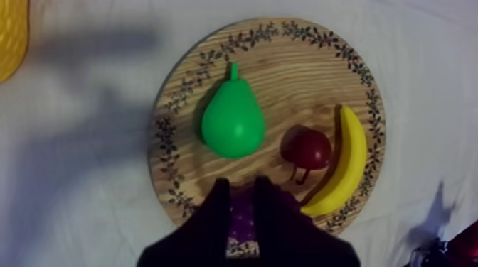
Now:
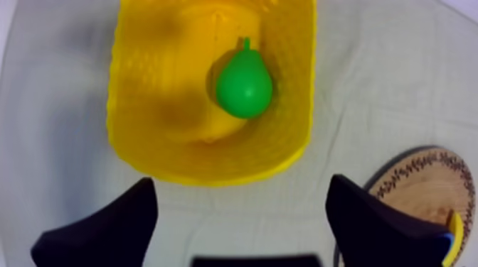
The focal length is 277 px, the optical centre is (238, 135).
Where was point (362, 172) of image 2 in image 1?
[156, 67]
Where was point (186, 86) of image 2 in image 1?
out of view
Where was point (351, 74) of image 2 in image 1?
out of view
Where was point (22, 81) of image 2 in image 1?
out of view
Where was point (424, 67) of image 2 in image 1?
out of view
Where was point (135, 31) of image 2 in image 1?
out of view
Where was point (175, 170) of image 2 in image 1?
out of view
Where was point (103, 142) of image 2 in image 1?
out of view
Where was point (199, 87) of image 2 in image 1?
out of view
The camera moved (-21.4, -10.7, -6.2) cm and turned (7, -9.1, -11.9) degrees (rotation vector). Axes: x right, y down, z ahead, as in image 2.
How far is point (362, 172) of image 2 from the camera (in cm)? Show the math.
Same point in image 1: (156, 67)
Lens distortion: too large to triangulate
Depth ~ 37.7 cm
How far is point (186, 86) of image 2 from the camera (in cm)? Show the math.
Same point in image 1: out of view, so can't triangulate
Depth ~ 33.8 cm
